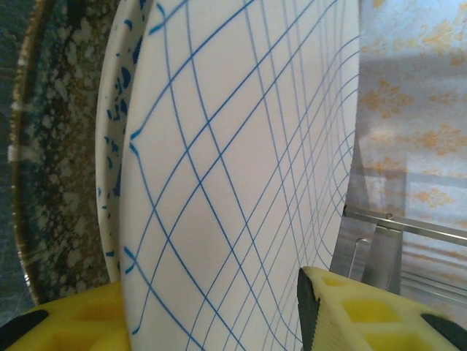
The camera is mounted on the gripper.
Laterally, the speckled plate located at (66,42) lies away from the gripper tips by four centimetres left.
